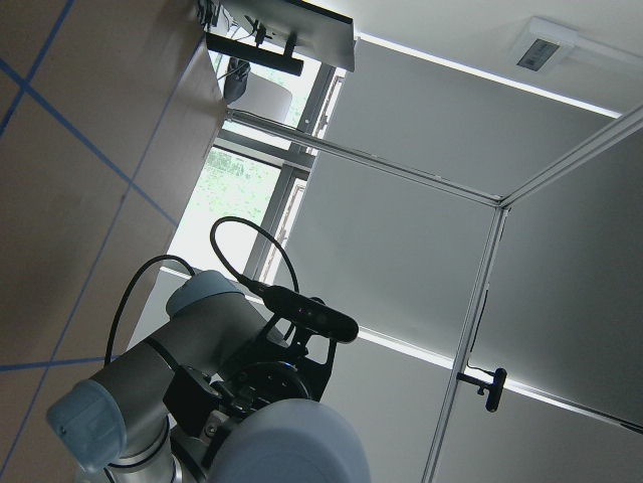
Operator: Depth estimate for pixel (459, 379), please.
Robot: 134 cm
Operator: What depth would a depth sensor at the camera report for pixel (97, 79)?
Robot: 76 cm
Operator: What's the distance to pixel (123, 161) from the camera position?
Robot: 93 cm
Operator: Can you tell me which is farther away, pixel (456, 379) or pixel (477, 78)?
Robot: pixel (477, 78)
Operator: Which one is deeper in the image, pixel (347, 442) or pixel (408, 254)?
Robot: pixel (408, 254)
